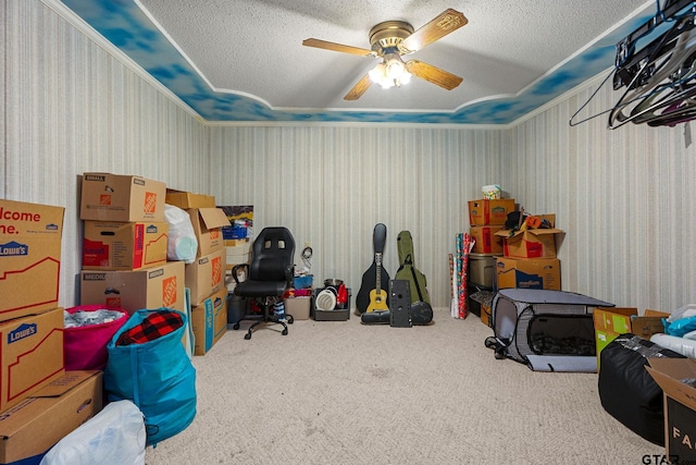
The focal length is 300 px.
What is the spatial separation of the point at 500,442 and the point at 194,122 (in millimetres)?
4020

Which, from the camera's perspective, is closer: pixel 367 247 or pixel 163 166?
pixel 163 166

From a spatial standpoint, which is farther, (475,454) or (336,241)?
(336,241)

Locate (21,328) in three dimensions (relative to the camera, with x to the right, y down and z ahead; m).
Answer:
(-1.34, 0.39, 1.23)

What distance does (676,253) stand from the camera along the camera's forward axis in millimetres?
2115

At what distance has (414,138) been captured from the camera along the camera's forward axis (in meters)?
3.96

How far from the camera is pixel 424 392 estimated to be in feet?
6.45

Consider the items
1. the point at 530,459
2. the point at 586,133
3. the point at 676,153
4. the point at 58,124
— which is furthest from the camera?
the point at 586,133

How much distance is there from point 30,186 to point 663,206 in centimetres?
404

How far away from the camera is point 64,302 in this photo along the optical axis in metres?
1.82

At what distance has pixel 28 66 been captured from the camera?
1614 millimetres

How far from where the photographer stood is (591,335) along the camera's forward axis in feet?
8.02

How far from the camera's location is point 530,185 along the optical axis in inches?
142

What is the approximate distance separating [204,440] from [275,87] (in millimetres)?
2850

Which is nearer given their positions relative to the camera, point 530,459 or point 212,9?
point 530,459

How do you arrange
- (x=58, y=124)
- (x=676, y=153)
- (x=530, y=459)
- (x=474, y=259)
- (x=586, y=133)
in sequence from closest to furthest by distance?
(x=530, y=459) < (x=58, y=124) < (x=676, y=153) < (x=586, y=133) < (x=474, y=259)

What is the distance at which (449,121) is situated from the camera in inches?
151

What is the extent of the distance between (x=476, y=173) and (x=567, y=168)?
1076mm

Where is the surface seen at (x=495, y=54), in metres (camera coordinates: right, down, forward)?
(1.17, -1.41, 2.39)

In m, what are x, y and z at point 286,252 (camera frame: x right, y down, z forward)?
(-0.67, 0.21, 3.30)

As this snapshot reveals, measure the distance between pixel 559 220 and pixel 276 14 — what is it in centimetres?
321

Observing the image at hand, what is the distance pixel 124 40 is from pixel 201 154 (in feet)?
5.22

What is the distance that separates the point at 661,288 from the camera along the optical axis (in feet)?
7.23
